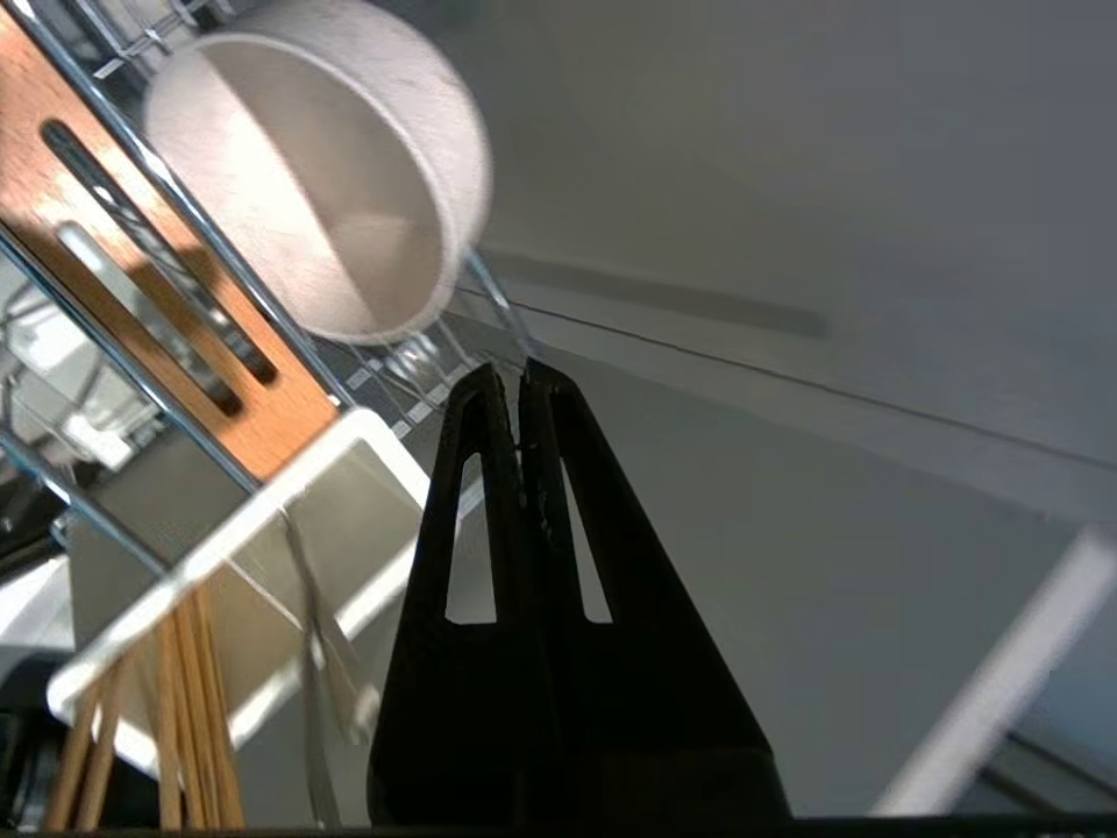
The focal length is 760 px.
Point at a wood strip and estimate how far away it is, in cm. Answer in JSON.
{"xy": [280, 414], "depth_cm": 28.3}
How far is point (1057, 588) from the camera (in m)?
0.203
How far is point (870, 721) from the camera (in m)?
0.205
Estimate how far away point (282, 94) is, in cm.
25.2
